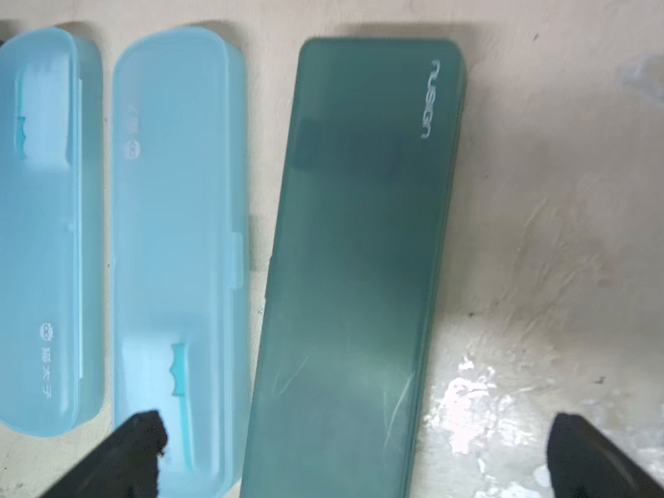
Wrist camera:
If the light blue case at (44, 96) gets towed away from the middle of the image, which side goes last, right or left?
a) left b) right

b

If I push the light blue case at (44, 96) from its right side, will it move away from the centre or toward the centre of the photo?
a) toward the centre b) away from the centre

b

